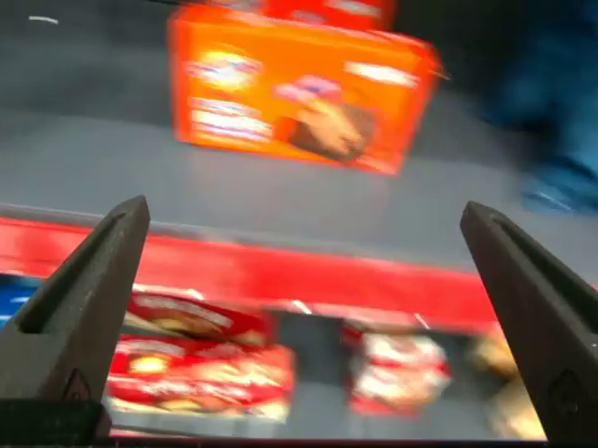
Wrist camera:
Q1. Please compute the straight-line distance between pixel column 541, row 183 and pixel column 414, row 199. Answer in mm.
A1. 115mm

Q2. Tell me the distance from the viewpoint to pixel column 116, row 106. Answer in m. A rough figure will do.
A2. 0.39m

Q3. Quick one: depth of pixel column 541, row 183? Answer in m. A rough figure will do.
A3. 0.37m

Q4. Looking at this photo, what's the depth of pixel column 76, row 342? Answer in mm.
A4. 75mm

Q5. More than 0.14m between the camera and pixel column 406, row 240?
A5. yep

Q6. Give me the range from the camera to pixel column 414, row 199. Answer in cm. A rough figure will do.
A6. 35cm

